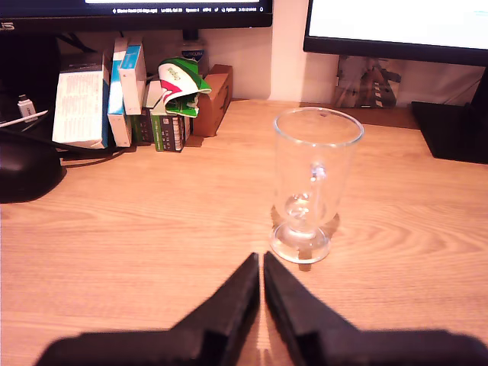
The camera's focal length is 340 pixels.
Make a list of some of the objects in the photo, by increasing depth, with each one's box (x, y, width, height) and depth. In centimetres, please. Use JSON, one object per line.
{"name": "clear glass mug", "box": [271, 108, 93, 156], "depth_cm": 21.5}
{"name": "black computer monitor", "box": [303, 0, 185, 163], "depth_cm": 39.6}
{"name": "green white crumpled wrapper", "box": [158, 57, 53, 60], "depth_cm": 40.3}
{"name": "white USB plug", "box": [18, 95, 19, 28], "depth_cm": 42.7}
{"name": "brown cardboard box", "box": [193, 64, 40, 72], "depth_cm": 44.1}

